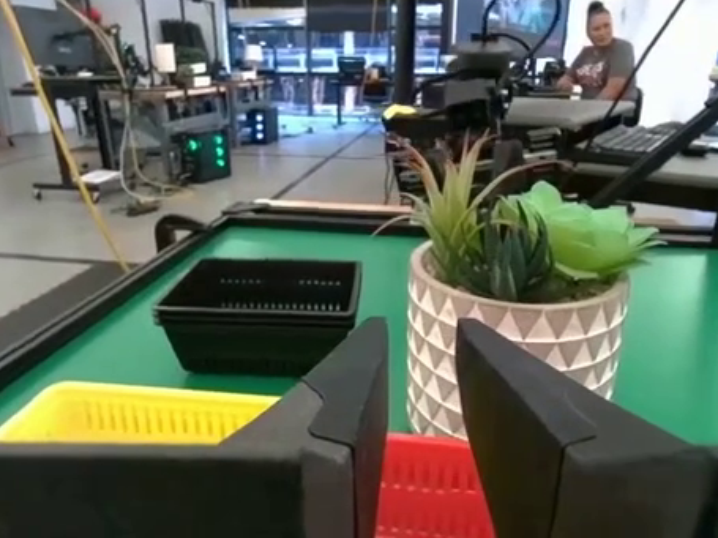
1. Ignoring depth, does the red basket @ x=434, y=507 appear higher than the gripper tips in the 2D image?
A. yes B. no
B
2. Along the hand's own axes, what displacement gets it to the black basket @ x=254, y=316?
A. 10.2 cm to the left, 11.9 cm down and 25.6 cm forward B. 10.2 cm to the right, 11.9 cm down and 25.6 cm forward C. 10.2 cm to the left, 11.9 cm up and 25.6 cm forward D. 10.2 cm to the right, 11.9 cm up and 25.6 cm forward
A
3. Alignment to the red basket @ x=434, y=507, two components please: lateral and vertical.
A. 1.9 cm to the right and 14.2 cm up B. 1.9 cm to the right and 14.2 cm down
B
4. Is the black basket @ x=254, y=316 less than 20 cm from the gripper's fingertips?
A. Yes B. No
B
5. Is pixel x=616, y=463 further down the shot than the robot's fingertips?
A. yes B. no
A
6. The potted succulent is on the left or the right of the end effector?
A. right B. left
A
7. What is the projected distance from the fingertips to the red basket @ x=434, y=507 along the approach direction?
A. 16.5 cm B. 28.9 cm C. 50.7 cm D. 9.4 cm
D
